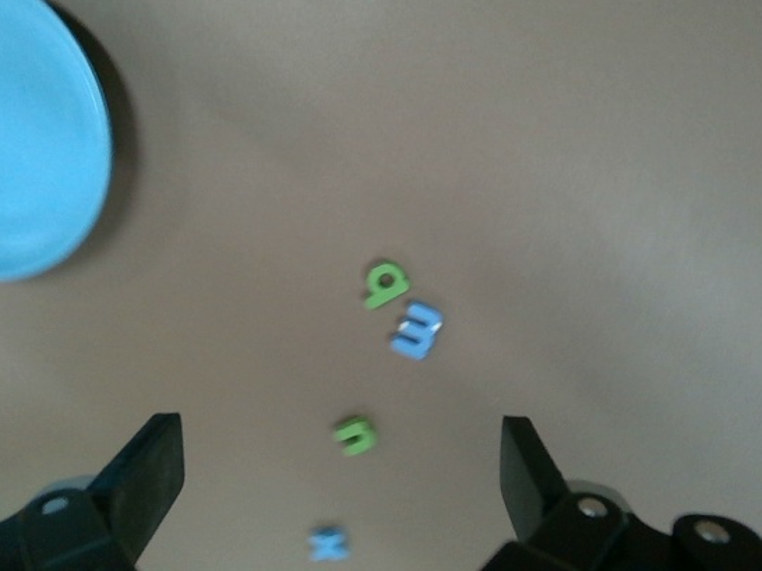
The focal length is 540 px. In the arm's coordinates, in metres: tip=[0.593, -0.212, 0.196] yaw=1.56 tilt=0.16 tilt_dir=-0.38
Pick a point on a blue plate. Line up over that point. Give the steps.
Blue plate: at (9, 138)
Where the gripper would land: (377, 263)
Offset right in the picture ≈ -0.241 m
Offset up in the picture ≈ 0.086 m
Picture right, in the arm's axes = (cos(yaw), sin(yaw)) = (cos(1.56), sin(1.56)) = (0.011, 1.000)
Picture up, in the arm's axes = (-sin(yaw), cos(yaw)) = (-1.000, 0.011)
Move = offset right × picture right + offset up × picture up = -0.241 × (0.011, 1.000) + 0.086 × (-1.000, 0.011) = (-0.089, -0.240) m
Target = tip + move = (0.593, -0.212) + (-0.089, -0.240) = (0.504, -0.452) m
Length of the move = √((-0.089)² + (-0.240)²) = 0.256 m
Lined up before moving (within 0.02 m)? 0.256 ≥ 0.02, so no
